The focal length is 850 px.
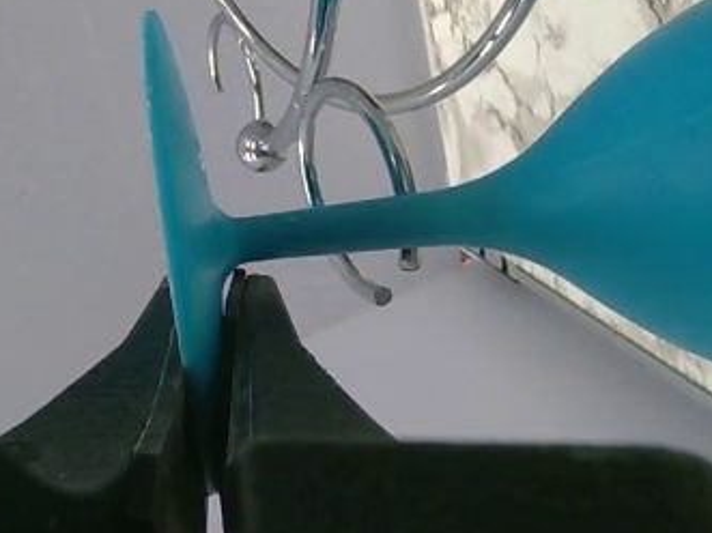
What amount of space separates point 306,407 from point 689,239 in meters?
0.070

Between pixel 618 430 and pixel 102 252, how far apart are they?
0.369 meters

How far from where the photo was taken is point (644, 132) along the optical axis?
131mm

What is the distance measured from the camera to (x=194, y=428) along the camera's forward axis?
82 millimetres

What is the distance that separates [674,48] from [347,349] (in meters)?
0.568

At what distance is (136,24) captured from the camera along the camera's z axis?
53.5cm

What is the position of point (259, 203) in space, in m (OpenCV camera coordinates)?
(-0.074, -0.049, 0.640)

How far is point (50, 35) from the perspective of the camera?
0.512 metres

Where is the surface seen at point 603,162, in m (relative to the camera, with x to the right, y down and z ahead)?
(0.038, -0.016, 0.133)

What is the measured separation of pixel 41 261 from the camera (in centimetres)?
57.4

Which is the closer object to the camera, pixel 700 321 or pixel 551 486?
pixel 551 486

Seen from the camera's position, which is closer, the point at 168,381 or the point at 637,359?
the point at 168,381

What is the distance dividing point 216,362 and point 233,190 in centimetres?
53.1

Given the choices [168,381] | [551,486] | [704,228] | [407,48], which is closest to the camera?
[551,486]

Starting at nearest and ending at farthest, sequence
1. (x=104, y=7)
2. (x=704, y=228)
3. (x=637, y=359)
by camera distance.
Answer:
(x=704, y=228), (x=104, y=7), (x=637, y=359)

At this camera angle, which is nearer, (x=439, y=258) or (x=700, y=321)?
(x=700, y=321)

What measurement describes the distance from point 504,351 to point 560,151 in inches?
20.99

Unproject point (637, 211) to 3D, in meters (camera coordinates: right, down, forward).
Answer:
(0.042, -0.008, 0.131)

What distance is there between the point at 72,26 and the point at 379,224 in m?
0.449

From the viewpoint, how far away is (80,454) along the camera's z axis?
7.2 cm

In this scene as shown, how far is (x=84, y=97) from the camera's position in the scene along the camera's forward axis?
0.540m

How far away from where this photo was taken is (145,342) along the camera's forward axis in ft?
0.350

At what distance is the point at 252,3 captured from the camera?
0.567m
